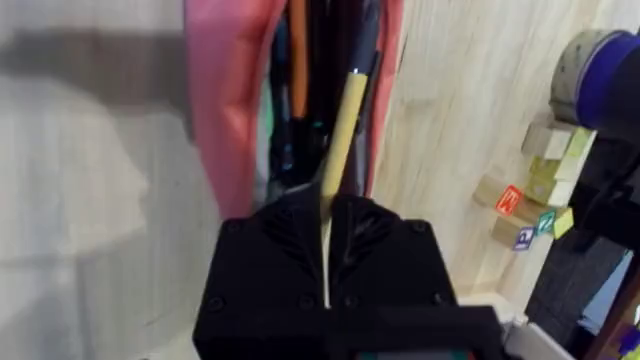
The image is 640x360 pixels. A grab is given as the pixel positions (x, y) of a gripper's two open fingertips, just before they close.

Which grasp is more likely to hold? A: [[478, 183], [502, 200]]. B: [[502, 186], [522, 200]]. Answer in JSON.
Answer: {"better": "A", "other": "finger_hits_object"}

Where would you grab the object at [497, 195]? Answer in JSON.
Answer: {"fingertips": [[463, 202], [516, 182]]}

